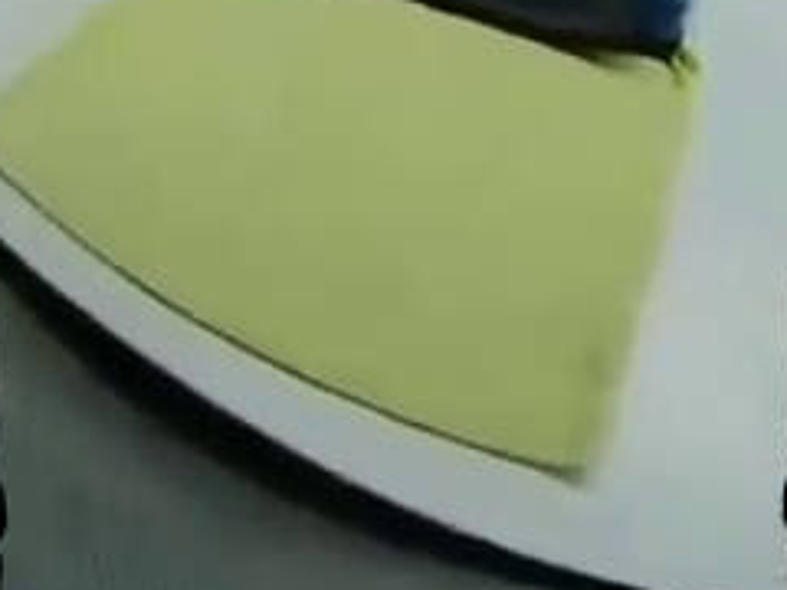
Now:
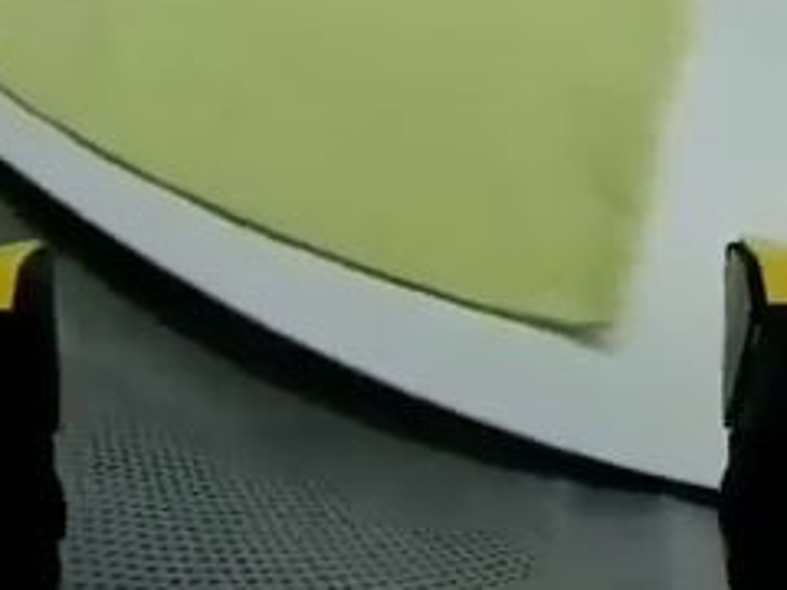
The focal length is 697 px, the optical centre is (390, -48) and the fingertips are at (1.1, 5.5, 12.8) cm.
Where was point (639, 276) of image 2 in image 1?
[613, 432]
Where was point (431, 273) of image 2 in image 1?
[434, 417]
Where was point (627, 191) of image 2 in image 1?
[607, 365]
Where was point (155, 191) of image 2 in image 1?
[195, 329]
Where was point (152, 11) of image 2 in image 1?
[200, 176]
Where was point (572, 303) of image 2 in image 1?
[555, 449]
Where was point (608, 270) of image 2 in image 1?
[587, 425]
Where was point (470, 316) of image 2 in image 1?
[467, 453]
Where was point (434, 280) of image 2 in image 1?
[437, 422]
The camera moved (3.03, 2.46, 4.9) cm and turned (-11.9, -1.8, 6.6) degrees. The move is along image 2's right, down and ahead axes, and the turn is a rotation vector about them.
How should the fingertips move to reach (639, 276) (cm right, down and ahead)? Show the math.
Same point in image 1: (613, 432)
Lens distortion: too large to triangulate
Depth by eye ≈ 19.0 cm
Right of the camera ≈ 7.7 cm
Down from the camera ≈ 10.1 cm
From the fingertips = (right, down, depth) − fingertips = (7.7, 10.1, 19.0) − (1.1, 5.5, 12.8) = (6.6, 4.6, 6.2) cm
If I closed now, would that point be between the fingertips? no
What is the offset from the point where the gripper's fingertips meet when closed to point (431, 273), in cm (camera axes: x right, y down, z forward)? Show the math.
Same point in image 1: (434, 417)
Lens distortion: too large to triangulate
Depth by eye ≈ 20.1 cm
Right of the camera ≈ 1.3 cm
Down from the camera ≈ 10.0 cm
From the fingertips = (right, down, depth) − fingertips = (1.3, 10.0, 20.1) − (1.1, 5.5, 12.8) = (0.2, 4.5, 7.3) cm
If I closed now, would that point be between the fingertips? no
